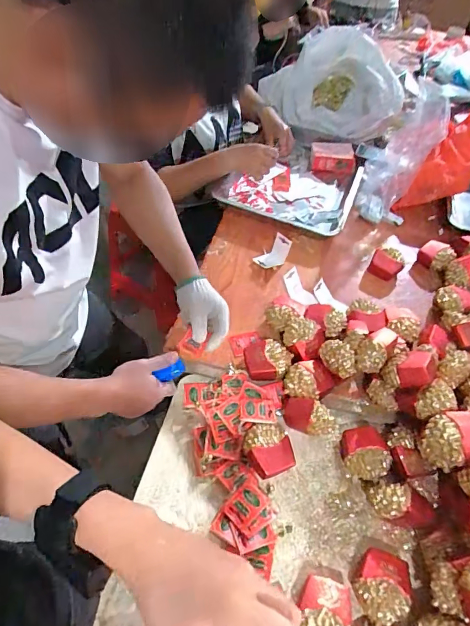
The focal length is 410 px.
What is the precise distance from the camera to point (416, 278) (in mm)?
958

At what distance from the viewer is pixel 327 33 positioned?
1.291 meters

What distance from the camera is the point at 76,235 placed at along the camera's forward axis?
0.590m

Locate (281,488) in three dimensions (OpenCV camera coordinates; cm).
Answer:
(7.2, 27.4, 63.5)

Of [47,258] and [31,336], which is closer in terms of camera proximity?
[47,258]

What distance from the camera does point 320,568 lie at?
0.574 meters

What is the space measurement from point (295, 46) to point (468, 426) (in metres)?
1.799

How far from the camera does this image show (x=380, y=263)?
92.0 centimetres

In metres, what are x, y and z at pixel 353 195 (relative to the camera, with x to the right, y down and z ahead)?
(0.315, -0.313, 1.084)

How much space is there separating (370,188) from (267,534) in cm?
88.6

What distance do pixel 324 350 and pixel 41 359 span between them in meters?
0.479

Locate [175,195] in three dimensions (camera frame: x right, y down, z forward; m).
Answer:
(-0.157, -0.313, 1.095)

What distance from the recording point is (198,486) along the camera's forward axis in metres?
0.629

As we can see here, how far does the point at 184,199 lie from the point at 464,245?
715 millimetres

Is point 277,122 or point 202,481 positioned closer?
point 202,481

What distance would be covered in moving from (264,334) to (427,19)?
246.2 centimetres

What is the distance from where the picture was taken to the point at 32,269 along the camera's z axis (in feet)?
1.691

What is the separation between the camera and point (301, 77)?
4.319 feet

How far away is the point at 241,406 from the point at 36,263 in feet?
1.224

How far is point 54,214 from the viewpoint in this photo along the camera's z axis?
52.2 cm

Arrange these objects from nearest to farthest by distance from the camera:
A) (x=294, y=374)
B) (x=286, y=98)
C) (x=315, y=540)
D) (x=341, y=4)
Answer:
(x=315, y=540)
(x=294, y=374)
(x=286, y=98)
(x=341, y=4)

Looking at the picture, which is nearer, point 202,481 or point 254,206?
point 202,481

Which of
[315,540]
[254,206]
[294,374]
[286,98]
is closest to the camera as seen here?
[315,540]
